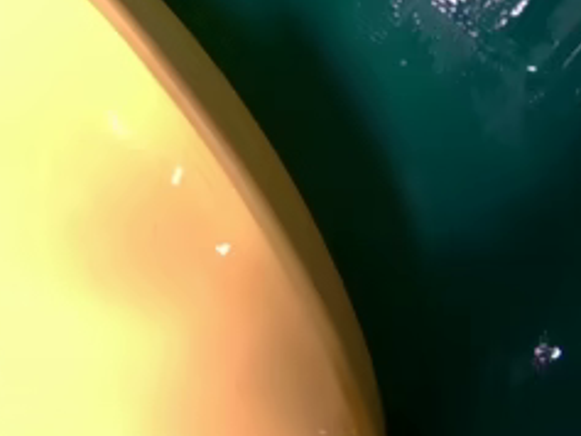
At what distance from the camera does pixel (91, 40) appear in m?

0.089

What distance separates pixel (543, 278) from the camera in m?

0.081

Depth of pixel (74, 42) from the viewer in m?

0.090

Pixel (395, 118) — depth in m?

0.080

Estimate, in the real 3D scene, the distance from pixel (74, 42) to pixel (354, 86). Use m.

0.032

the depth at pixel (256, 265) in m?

0.094

